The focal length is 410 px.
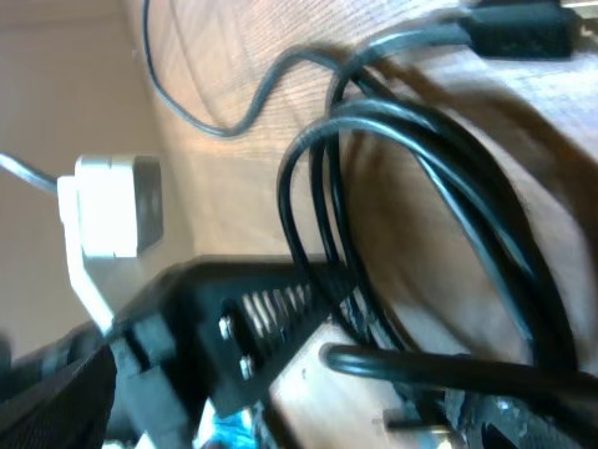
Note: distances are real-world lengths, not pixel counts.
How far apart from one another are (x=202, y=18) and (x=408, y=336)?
0.26 metres

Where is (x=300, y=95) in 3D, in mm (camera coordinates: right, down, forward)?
(1, -60, 188)

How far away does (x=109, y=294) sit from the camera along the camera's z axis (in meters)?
0.16

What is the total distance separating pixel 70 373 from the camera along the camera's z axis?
0.251 feet

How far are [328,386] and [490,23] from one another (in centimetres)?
26.5

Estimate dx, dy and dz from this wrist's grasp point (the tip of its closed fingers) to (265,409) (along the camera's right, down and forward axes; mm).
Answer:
(-43, 220, 458)

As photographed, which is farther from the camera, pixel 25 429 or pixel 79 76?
pixel 79 76

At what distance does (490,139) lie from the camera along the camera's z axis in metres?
0.10

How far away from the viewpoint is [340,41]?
0.15 m

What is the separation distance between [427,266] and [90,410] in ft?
0.36

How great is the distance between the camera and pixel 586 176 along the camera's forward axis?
0.08 meters

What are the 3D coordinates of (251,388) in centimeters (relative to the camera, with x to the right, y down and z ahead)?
(-2.1, 7.0, 17.2)

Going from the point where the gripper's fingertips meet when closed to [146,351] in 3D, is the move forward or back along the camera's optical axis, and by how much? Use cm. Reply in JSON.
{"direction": "forward", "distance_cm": 5.6}

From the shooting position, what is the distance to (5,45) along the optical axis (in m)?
0.70

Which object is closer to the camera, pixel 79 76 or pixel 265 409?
pixel 265 409

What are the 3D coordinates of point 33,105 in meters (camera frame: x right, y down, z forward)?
(-0.499, -0.223, 0.737)

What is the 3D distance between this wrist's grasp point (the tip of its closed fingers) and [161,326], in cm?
7.5

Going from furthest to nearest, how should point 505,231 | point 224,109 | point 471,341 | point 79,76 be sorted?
1. point 79,76
2. point 224,109
3. point 471,341
4. point 505,231

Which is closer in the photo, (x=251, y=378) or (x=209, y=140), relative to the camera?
(x=251, y=378)

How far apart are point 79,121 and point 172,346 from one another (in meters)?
0.76

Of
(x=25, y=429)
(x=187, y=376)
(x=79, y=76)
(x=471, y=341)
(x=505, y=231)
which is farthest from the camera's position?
(x=79, y=76)

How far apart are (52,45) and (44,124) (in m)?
0.14

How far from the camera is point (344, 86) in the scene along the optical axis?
0.480 feet

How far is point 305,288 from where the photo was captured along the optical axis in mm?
179

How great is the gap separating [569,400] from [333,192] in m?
0.12

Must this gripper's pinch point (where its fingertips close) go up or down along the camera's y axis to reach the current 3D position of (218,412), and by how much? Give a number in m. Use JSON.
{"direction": "down", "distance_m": 0.045}

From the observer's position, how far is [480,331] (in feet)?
0.42
